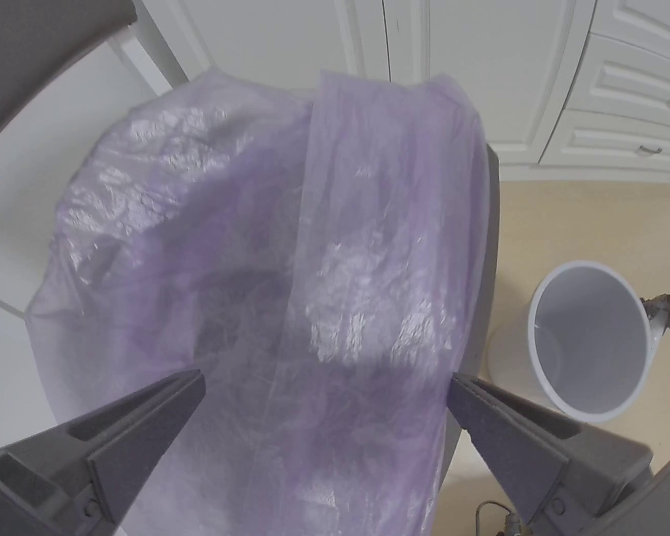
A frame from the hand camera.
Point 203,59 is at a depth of 0.380 m.
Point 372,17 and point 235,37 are 0.243 m apart.
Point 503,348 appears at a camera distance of 0.405 m.
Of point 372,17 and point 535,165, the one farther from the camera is point 535,165.
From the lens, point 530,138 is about 0.516 m away.
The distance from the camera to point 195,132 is 0.131 m.
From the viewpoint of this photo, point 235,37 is 0.349 m away.
